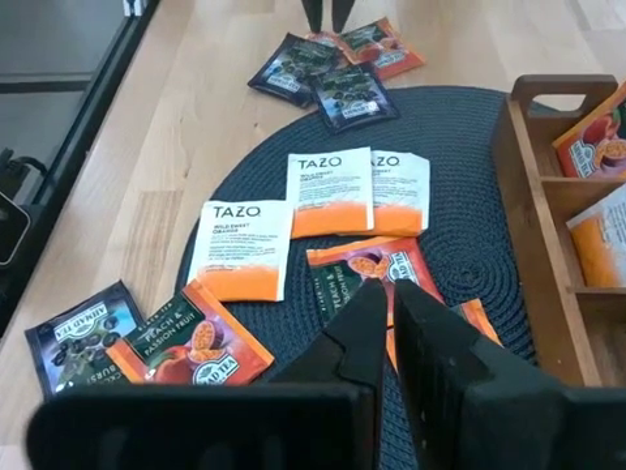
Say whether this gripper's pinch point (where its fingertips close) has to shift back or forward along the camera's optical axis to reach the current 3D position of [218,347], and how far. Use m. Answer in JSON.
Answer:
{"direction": "forward", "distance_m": 0.150}

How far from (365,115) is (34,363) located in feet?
0.960

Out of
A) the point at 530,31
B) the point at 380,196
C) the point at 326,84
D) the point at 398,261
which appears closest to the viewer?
the point at 398,261

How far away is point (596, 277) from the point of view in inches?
9.60

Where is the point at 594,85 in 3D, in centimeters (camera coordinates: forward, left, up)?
(27.8, -19.6, 10.5)

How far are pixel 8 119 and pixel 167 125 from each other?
1.615m

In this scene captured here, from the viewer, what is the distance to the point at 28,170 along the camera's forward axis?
1.114 ft

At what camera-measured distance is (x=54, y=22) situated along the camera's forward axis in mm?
1999

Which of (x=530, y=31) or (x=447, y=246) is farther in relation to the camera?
(x=530, y=31)

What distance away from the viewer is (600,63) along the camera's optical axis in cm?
38.3

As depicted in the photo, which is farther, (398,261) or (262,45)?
(262,45)

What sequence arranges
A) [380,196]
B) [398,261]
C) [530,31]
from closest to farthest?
[398,261], [380,196], [530,31]

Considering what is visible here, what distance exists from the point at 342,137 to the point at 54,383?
0.259 metres

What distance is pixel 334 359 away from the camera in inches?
2.58

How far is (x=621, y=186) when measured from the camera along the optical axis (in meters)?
0.240

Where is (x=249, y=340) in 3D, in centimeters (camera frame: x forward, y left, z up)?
(25.9, 3.7, -6.3)

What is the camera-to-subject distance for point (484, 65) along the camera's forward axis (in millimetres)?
395

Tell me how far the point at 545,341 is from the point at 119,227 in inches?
11.71

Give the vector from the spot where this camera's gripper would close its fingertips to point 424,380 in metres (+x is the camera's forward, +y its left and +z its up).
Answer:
(-0.028, -0.001, -0.010)

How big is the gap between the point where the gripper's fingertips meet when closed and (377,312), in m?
0.026

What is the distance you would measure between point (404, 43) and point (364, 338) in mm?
419

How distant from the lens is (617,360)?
0.742 ft

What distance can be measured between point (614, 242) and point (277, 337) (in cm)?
21.0

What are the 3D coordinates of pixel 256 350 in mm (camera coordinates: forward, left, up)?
(255, 33, -68)

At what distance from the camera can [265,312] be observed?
0.270 metres

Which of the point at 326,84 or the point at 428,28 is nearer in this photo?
the point at 326,84

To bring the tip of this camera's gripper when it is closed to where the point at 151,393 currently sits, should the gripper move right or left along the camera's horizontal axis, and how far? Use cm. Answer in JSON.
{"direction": "left", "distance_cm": 3.3}
